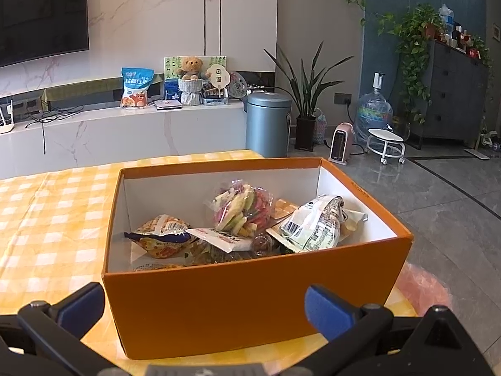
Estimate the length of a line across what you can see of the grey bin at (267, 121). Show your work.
Physical size ≈ 23.6 cm
Opposite edges: (246, 124), (289, 124)
Apparent size = 289 - 246 = 43 px
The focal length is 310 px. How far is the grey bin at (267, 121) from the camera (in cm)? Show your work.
Depth = focal length * physical size / apparent size = 310 * 23.6 / 43 = 170.1 cm
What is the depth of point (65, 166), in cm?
166.1
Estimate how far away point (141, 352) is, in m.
0.28
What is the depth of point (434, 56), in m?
1.72
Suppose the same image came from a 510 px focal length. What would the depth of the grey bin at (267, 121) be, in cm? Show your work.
Depth = focal length * physical size / apparent size = 510 * 23.6 / 43 = 279.9 cm
